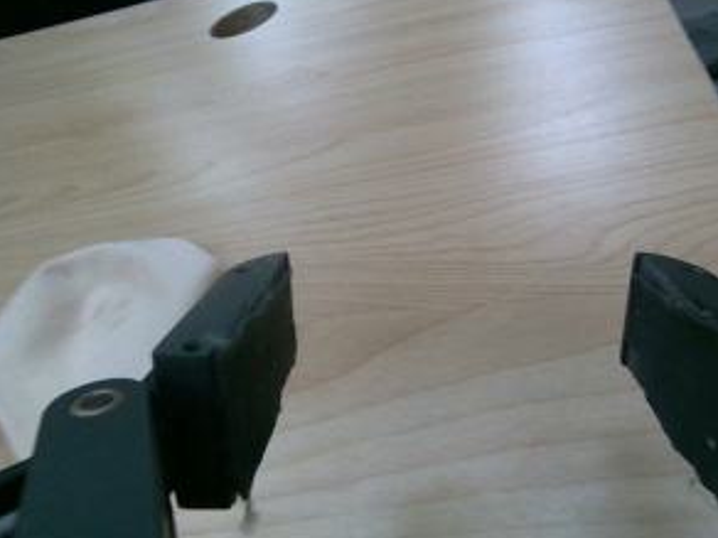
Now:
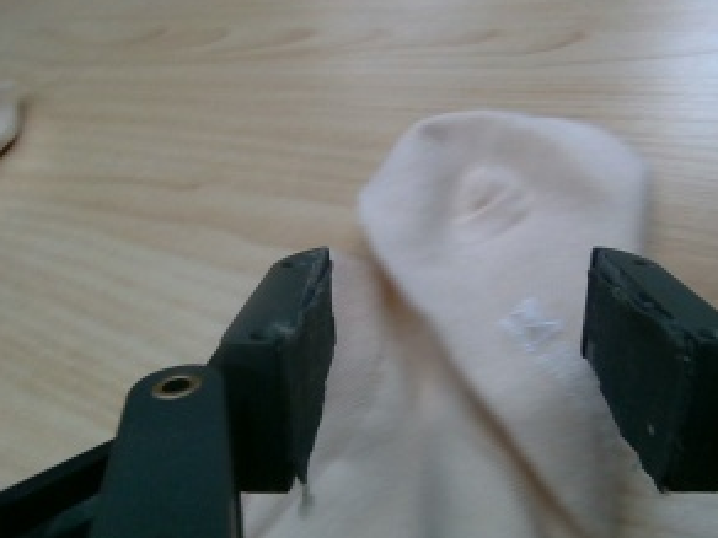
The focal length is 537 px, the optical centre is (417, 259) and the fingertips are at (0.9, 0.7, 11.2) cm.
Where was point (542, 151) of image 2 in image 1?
[141, 266]
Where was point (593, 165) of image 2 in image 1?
[175, 269]
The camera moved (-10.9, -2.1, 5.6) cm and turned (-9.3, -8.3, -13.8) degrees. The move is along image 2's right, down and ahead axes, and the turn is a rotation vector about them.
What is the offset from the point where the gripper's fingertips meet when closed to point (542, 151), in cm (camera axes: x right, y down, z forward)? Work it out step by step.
Match in image 1: (141, 266)
Lens distortion: small
With the camera's turn undone = (141, 266) rotated by (9.3, 8.3, 13.8) degrees = (244, 126)
Disparity in x = 244 - 542 = -298 px
Pixels from centre = 244 - 417 = -173 px
Depth = (focal length · move right - pixels from centre · move ahead) / disparity = (537 · (-10.9) - (-173) · 5.6) / (-298) = (-5853.3 - (-968.8)) / (-298) = -4884.5 / (-298) = 16.4 cm
Right of the camera = (x - centre x) · depth / focal length = (542 - 417) · 16.4 / 537 = 3.8 cm
Down from the camera = (y - centre y) · depth / focal length = (151 - 259) · 16.4 / 537 = -3.3 cm
From the fingertips = (right, down, depth) - fingertips = (3.8, -3.3, 16.4) - (0.9, 0.7, 11.2) = (2.9, -4.0, 5.2) cm
Would the fingertips close on that exact spot? no
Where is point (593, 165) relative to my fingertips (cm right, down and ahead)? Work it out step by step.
Match in image 1: (175, 269)
Lens distortion: small
With the camera's turn undone = (175, 269) rotated by (9.3, 8.3, 13.8) degrees = (274, 136)
Disparity in x = 274 - 593 = -319 px
Pixels from centre = 274 - 417 = -143 px
Depth = (focal length · move right - pixels from centre · move ahead) / disparity = (537 · (-10.9) - (-143) · 5.6) / (-319) = (-5853.3 - (-800.8)) / (-319) = -5052.5 / (-319) = 15.8 cm
Right of the camera = (x - centre x) · depth / focal length = (593 - 417) · 15.8 / 537 = 5.2 cm
Down from the camera = (y - centre y) · depth / focal length = (165 - 259) · 15.8 / 537 = -2.8 cm
From the fingertips = (right, down, depth) - fingertips = (5.2, -2.8, 15.8) - (0.9, 0.7, 11.2) = (4.3, -3.5, 4.6) cm
Would the fingertips close on that exact spot? no
